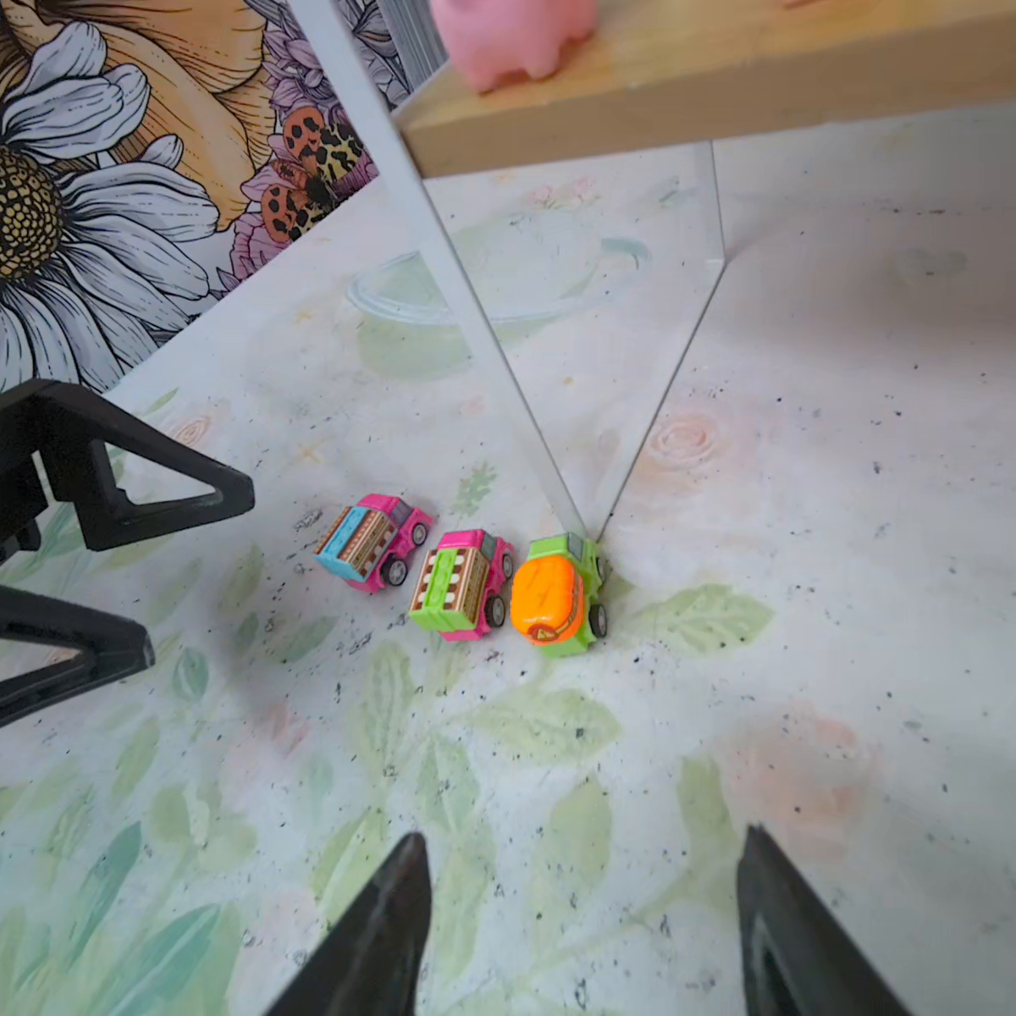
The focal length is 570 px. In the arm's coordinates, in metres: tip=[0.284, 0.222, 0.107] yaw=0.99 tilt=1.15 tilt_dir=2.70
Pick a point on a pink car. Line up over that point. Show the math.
Pink car: pixel (375, 534)
Where the gripper would land: (680, 927)
Offset right in the picture ≈ -0.121 m
Offset up in the picture ≈ 0.146 m
Picture right, in the arm's axes = (cos(yaw), sin(yaw)) = (cos(0.99), sin(0.99)) = (0.549, 0.836)
Picture up, in the arm's axes = (-sin(yaw), cos(yaw)) = (-0.836, 0.549)
Move = offset right × picture right + offset up × picture up = -0.121 × (0.549, 0.836) + 0.146 × (-0.836, 0.549) = (-0.188, -0.021) m
Target = tip + move = (0.284, 0.222) + (-0.188, -0.021) = (0.096, 0.201) m
Length of the move = √((-0.188)² + (-0.021)²) = 0.189 m
Lined up already (within 0.02 m)? 0.189 ≥ 0.02, so no
